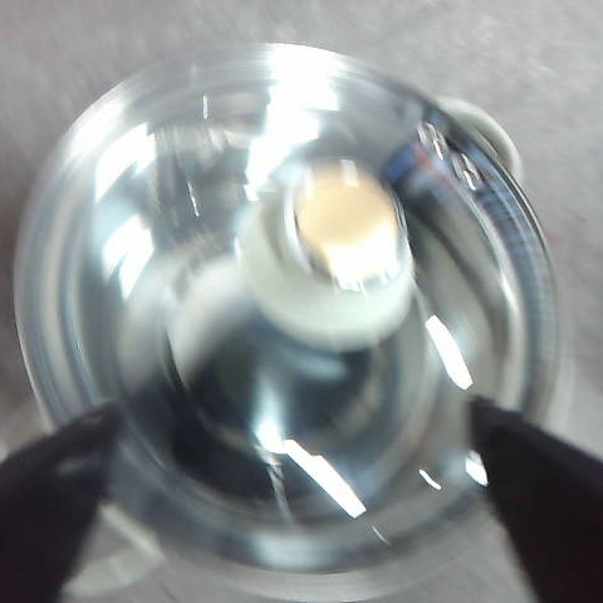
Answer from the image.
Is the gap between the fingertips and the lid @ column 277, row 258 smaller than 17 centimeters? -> Yes
